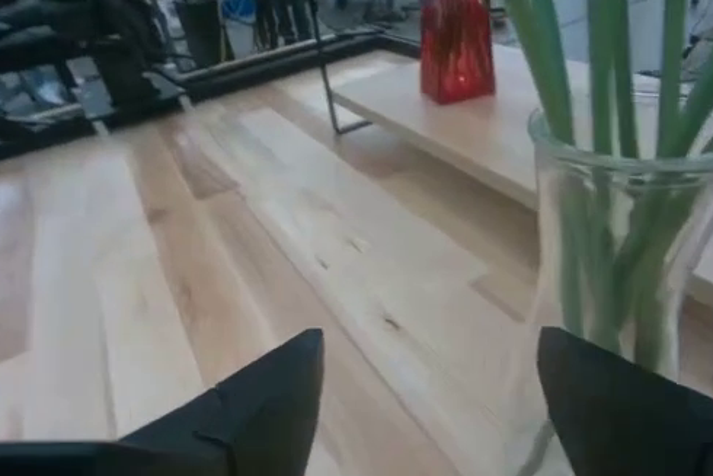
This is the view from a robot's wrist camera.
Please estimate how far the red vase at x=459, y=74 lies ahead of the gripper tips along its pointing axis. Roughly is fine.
32 centimetres.
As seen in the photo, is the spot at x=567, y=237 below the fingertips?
No.
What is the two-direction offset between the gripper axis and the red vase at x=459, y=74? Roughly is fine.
Right: 5 centimetres and up: 6 centimetres.
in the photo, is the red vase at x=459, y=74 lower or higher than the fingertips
Higher.
